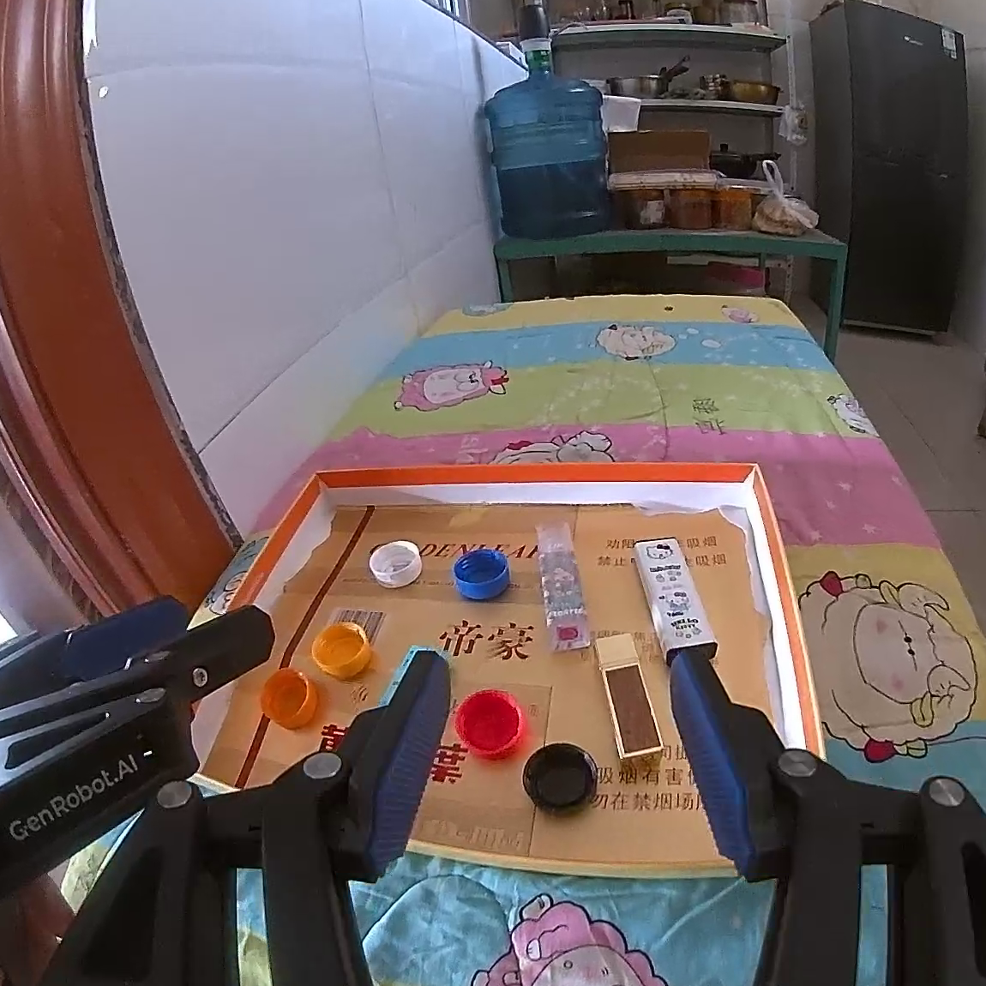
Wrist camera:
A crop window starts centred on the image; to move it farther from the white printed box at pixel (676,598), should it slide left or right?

left

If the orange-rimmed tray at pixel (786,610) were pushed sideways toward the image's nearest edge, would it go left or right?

right

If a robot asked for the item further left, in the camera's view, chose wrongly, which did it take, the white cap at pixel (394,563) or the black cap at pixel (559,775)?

the black cap

